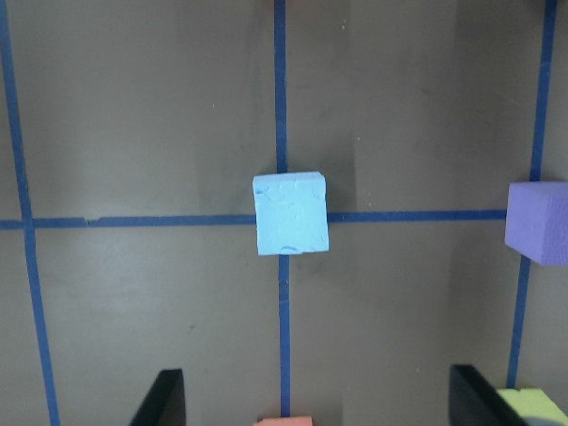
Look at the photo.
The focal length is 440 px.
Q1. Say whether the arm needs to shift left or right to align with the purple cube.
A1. right

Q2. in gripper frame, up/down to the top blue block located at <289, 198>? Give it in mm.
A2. 53 millimetres up

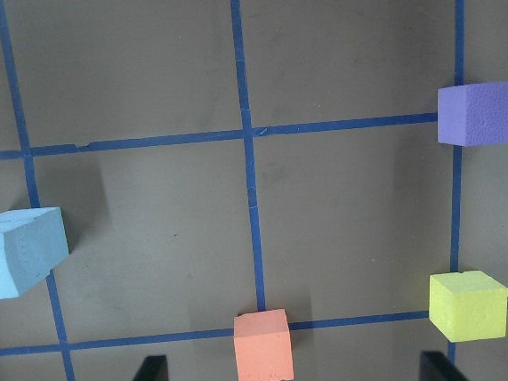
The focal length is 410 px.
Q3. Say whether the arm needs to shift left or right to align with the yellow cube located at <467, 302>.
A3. right

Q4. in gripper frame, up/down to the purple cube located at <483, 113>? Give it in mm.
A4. 127 millimetres up

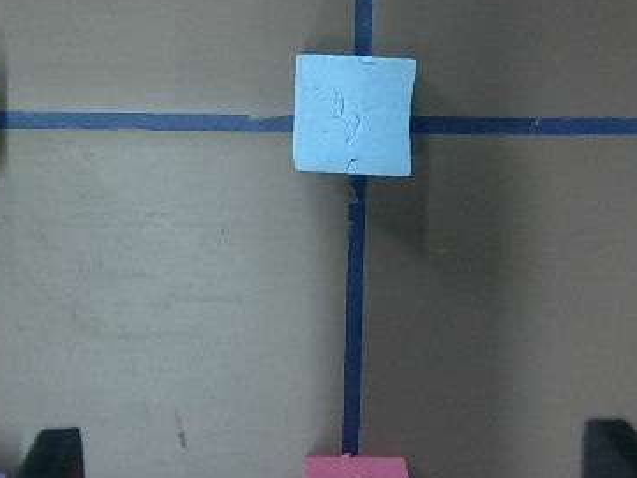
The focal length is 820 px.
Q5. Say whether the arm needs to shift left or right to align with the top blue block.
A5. right

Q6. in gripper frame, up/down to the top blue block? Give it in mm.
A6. 53 millimetres up

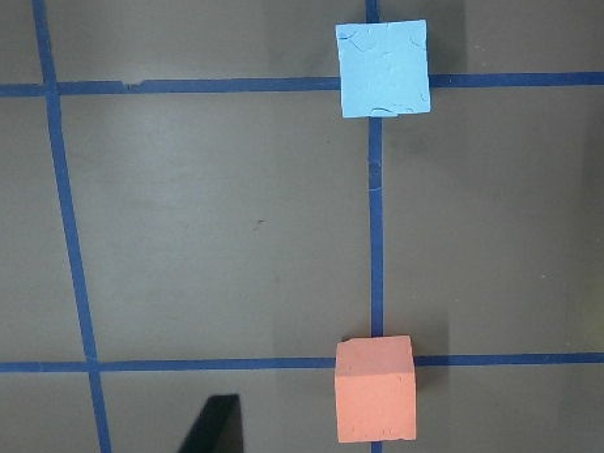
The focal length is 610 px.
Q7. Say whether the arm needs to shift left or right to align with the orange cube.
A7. left

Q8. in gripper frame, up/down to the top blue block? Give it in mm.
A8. 115 millimetres up

